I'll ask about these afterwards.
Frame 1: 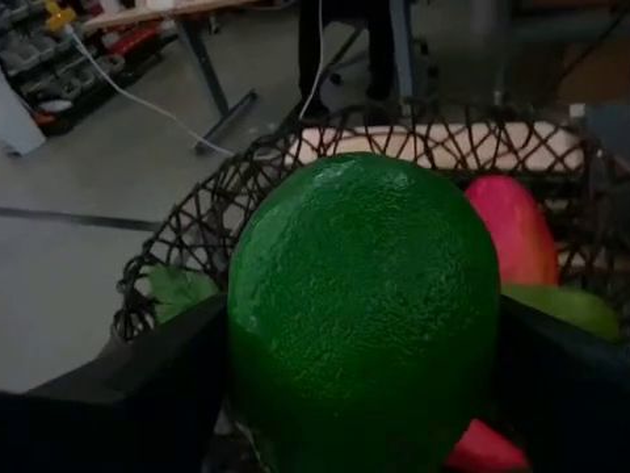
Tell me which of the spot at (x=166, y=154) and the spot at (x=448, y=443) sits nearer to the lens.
The spot at (x=448, y=443)
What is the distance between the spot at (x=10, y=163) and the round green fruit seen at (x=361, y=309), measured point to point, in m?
Around 3.63 m
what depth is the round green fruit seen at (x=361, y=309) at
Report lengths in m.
Around 0.08 m
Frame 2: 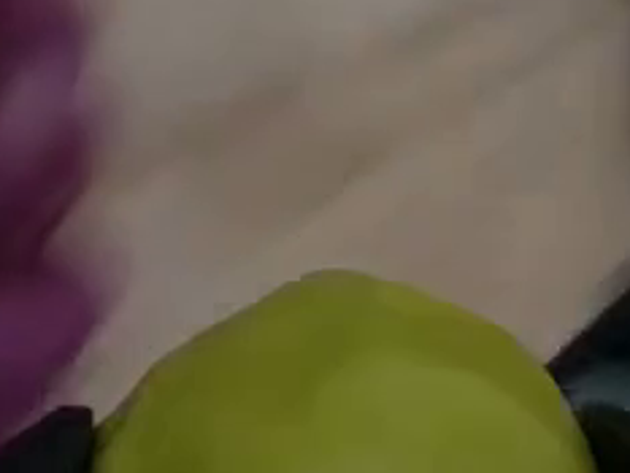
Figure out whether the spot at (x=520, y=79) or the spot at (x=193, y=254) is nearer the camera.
The spot at (x=193, y=254)
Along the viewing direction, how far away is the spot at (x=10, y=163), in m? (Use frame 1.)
Around 2.98 m
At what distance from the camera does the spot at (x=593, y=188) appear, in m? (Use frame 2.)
Around 0.50 m
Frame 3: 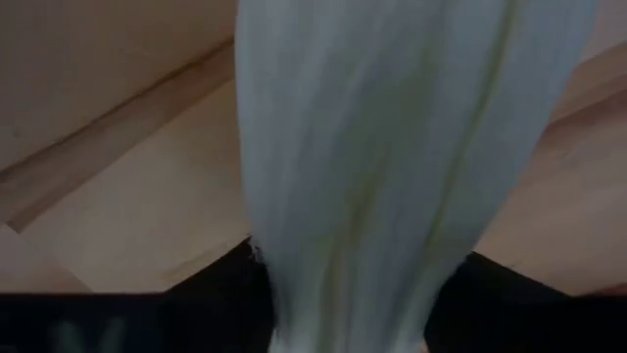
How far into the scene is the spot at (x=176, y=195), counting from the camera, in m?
Around 0.10 m
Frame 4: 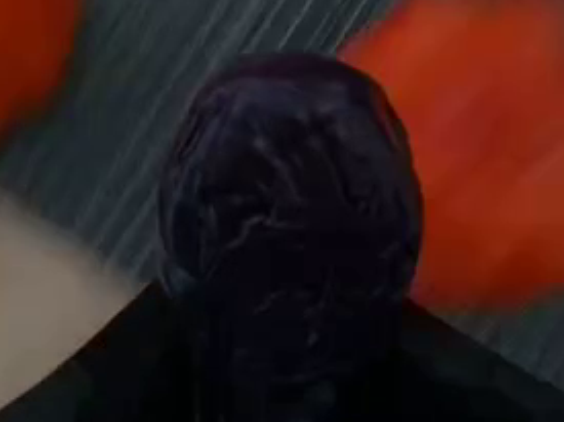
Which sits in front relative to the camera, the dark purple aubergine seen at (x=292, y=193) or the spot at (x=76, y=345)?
The dark purple aubergine seen at (x=292, y=193)
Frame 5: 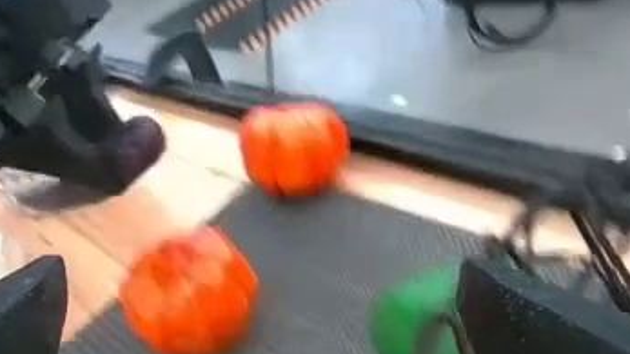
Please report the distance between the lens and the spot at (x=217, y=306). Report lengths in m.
Around 0.31 m
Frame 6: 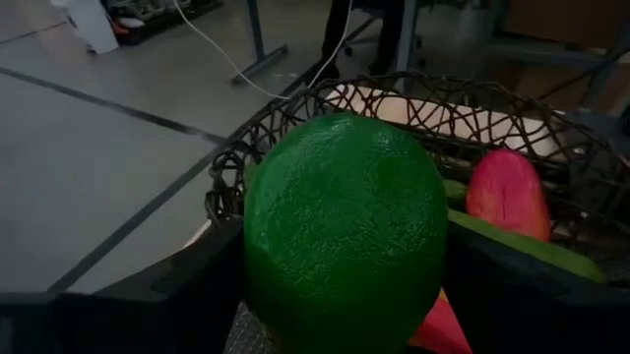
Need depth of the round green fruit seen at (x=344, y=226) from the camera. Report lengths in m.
Around 0.08 m
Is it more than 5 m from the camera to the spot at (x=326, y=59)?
No
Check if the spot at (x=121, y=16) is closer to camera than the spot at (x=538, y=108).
No
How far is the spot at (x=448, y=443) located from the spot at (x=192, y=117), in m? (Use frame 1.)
Around 2.92 m
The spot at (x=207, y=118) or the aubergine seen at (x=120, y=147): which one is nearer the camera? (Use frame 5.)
The aubergine seen at (x=120, y=147)
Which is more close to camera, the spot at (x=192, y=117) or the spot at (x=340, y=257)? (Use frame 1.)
The spot at (x=340, y=257)
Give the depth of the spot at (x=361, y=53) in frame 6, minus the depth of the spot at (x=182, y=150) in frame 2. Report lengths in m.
2.26 m
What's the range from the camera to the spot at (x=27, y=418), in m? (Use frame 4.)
Around 0.06 m
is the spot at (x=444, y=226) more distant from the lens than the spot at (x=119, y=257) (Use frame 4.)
No
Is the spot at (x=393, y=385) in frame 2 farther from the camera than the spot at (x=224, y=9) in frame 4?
No
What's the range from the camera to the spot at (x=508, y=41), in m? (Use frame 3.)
Around 0.07 m
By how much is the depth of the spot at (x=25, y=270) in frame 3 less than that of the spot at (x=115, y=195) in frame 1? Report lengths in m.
2.18 m
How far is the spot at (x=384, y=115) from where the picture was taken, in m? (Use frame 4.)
Around 0.08 m
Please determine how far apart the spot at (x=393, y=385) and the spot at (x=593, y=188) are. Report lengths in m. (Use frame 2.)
Around 0.44 m
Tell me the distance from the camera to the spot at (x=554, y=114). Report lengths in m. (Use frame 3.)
Around 0.09 m
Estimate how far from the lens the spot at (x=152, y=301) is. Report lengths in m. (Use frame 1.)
Around 0.25 m
